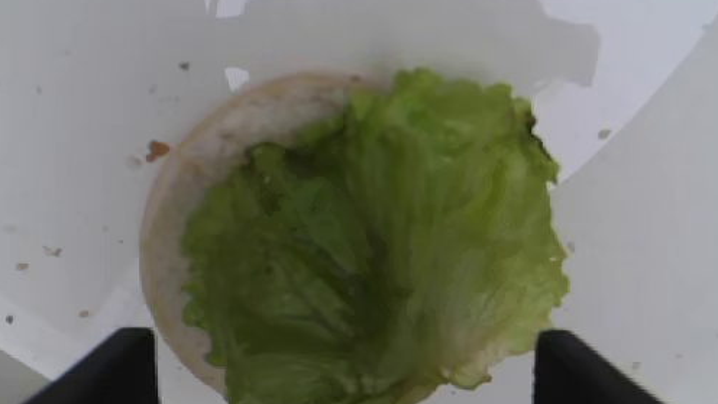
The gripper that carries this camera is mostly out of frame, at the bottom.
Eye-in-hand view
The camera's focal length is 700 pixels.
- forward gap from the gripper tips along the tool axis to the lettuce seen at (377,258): 0.028 metres
